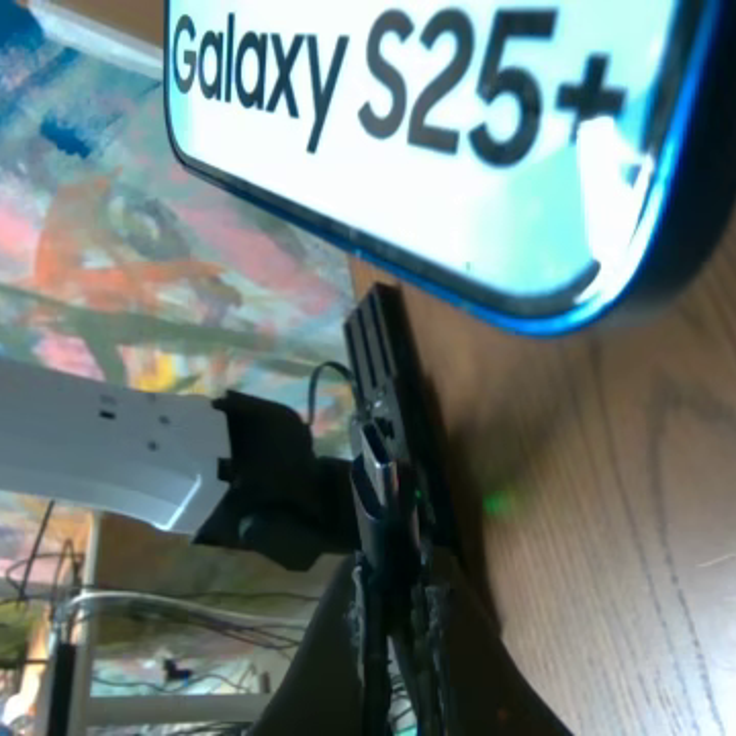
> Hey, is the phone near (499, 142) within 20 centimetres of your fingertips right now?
Yep
